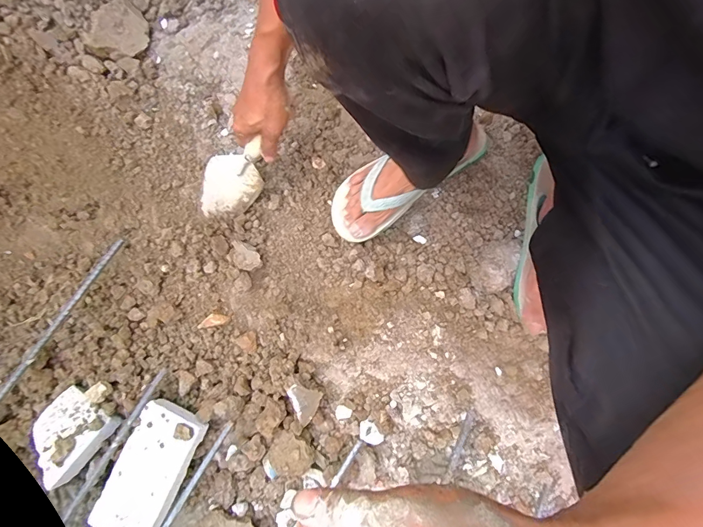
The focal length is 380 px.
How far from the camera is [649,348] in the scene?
0.253 metres

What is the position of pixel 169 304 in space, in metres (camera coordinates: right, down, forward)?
(-0.311, 0.069, 0.652)

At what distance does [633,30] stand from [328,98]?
52.1 centimetres

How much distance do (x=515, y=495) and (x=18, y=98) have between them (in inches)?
41.63

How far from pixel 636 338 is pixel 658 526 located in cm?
13.9

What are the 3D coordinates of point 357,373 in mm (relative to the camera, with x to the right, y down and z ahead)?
(9, 179, 619)

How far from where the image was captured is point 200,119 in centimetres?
67.7

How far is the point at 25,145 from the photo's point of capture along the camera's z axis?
0.667 metres

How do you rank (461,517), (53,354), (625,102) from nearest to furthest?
1. (461,517)
2. (625,102)
3. (53,354)

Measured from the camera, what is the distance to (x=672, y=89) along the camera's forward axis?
21.7 cm

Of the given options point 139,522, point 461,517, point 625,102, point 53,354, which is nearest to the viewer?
point 461,517

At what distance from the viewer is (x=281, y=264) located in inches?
25.18

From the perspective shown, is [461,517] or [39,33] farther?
[39,33]

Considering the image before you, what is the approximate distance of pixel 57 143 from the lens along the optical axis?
2.209 feet

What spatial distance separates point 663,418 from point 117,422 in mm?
725

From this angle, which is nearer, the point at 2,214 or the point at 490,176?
the point at 490,176

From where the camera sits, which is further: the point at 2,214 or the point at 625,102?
the point at 2,214

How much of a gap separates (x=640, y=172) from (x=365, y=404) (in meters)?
0.490

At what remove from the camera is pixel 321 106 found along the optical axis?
2.161 feet

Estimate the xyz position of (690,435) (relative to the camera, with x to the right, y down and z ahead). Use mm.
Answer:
(162, 82, 183)

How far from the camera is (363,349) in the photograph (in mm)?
598

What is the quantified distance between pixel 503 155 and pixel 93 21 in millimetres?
735

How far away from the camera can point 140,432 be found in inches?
22.82
